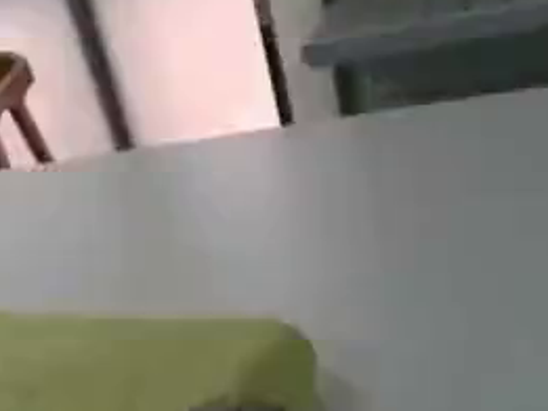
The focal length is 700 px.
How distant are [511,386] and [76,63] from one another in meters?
1.837

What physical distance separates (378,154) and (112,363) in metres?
0.252

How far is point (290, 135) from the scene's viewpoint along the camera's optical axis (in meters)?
0.553

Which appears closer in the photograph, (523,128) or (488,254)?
(488,254)

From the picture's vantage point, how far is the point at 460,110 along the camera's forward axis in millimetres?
515

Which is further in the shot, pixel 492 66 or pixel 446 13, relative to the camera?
pixel 492 66

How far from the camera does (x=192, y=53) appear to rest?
1789 millimetres

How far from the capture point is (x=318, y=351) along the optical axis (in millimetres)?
293

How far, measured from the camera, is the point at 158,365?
285 millimetres

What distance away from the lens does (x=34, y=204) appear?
0.553m

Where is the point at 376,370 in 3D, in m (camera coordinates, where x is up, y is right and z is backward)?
(-0.065, 0.040, -0.275)

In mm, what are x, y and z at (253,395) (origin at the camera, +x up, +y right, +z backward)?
(-74, -8, -264)

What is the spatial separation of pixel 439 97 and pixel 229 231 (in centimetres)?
107.1

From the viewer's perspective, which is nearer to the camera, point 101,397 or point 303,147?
point 101,397

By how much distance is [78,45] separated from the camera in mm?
1860

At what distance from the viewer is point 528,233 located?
34.2 cm

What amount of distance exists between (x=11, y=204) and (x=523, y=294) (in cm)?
42.3

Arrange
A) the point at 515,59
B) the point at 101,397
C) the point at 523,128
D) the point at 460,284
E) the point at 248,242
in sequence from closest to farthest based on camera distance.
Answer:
the point at 101,397
the point at 460,284
the point at 248,242
the point at 523,128
the point at 515,59

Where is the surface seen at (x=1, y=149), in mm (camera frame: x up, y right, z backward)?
(118, -584, -1459)

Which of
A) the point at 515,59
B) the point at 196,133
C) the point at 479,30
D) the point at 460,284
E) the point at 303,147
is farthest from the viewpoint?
the point at 196,133

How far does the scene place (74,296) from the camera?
0.390 meters

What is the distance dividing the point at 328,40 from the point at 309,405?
2.882 ft

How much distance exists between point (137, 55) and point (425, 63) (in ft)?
2.597
